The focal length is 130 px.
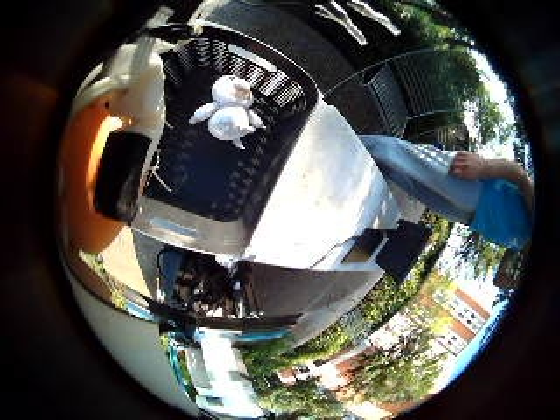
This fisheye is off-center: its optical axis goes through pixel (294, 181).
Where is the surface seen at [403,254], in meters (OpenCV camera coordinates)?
(0.823, 0.456, 0.748)

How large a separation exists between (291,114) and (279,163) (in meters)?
0.129

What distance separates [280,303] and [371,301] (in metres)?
3.620

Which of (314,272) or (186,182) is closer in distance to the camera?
(186,182)

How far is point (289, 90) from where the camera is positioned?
23.2cm

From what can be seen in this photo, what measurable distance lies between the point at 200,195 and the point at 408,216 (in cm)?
262.1

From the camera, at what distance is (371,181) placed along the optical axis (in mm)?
572

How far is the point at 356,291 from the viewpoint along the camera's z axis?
252.4 cm

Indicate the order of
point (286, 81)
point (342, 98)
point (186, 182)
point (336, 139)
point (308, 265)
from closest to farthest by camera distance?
1. point (286, 81)
2. point (186, 182)
3. point (336, 139)
4. point (308, 265)
5. point (342, 98)

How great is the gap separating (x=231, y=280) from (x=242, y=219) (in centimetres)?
56.5

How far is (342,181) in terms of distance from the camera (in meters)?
0.479

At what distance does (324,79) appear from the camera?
0.786 metres

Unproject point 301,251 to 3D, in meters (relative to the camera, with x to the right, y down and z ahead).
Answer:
(0.033, 0.233, 0.515)

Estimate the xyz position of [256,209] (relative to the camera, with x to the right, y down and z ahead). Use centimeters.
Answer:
(-7.1, 2.9, 24.5)

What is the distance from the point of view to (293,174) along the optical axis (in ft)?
1.259

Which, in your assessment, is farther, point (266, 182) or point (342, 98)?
point (342, 98)

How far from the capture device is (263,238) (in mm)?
418

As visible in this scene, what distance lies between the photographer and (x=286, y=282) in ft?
4.309

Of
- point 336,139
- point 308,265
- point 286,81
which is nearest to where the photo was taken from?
point 286,81

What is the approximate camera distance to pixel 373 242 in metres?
0.776

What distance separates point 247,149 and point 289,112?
132 millimetres

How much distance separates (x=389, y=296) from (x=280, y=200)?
4.839m

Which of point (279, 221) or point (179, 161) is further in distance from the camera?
point (279, 221)
